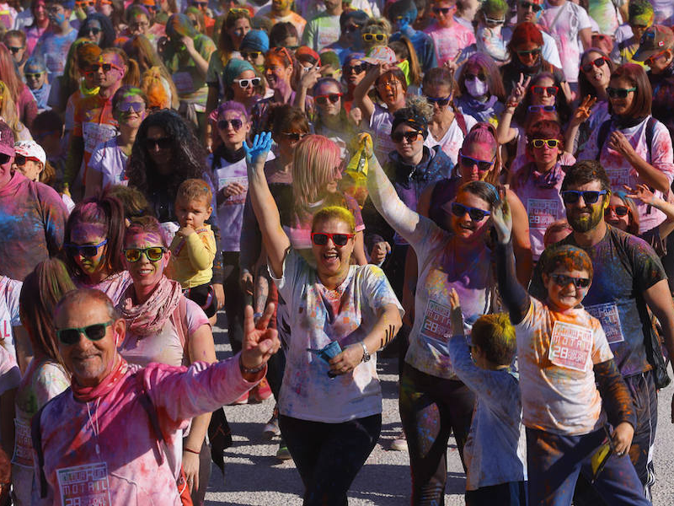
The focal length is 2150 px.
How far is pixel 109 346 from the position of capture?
730 centimetres

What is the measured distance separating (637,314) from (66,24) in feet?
57.0

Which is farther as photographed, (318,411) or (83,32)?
(83,32)

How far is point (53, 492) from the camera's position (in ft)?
24.1

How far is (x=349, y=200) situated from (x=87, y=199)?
5.42ft

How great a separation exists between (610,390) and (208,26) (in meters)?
18.7

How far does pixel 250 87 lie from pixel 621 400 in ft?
32.1

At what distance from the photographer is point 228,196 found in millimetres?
15883

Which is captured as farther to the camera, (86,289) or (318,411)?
(318,411)

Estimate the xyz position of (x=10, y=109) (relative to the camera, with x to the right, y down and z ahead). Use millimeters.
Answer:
(-2758, -1214, 18203)

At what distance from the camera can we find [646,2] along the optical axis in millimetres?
21484

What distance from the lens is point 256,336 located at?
6910 millimetres

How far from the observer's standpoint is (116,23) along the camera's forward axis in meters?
28.6

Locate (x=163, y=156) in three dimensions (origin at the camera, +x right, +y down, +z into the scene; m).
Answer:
(-1.11, -0.62, 13.87)

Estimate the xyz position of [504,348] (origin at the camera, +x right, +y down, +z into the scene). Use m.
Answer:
(0.76, 0.43, 9.75)

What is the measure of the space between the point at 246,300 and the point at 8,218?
2.93m

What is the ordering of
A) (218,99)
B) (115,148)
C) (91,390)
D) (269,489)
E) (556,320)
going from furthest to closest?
(218,99), (115,148), (269,489), (556,320), (91,390)

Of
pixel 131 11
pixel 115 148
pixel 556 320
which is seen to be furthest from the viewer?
pixel 131 11

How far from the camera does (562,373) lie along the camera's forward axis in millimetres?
9336

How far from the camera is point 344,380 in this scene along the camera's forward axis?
9.61 meters

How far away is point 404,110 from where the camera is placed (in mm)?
14227

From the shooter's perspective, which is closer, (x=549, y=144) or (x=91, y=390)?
(x=91, y=390)

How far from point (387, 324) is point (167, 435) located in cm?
238
